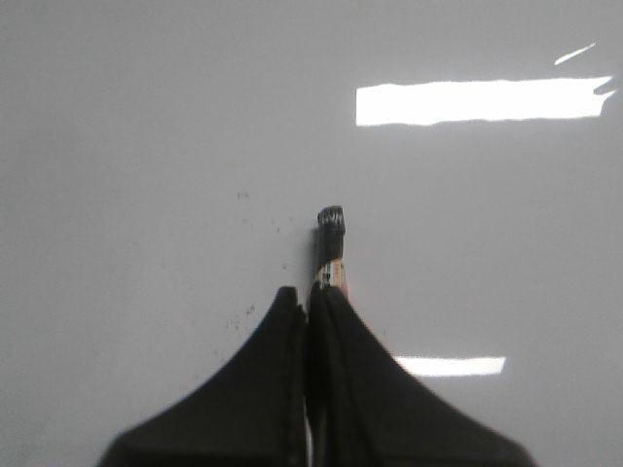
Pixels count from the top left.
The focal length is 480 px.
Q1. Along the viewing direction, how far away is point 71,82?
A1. 42.6 cm

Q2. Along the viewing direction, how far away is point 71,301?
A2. 36.5 cm

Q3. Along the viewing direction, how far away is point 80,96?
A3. 42.2 cm

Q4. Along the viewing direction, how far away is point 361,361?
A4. 8.4 cm

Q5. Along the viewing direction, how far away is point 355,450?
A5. 6.1 cm

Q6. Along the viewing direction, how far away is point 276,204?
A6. 39.3 cm

